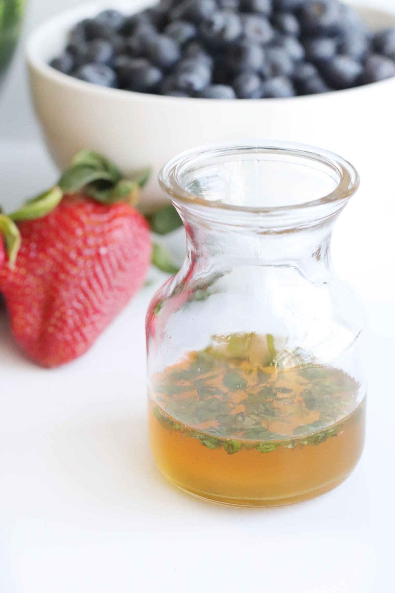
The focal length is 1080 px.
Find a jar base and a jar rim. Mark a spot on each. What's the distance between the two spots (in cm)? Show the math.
Jar base: at (259, 501), depth ~ 27.0 cm
Jar rim: at (257, 147), depth ~ 29.1 cm
Difference in the image plane ~ 9.2 cm
Depth difference = 29.1 - 27.0 = 2.1 cm
Straight-line distance = sqrt(difference in the image plane**2 + depth difference**2) = sqrt(9.2**2 + 2.1**2) = 9.4 cm
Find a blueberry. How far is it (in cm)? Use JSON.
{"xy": [221, 28], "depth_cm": 38.5}
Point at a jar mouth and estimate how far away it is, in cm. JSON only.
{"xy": [258, 178], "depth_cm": 29.7}
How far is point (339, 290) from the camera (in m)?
0.28
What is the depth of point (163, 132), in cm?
36.4
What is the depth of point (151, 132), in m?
0.36
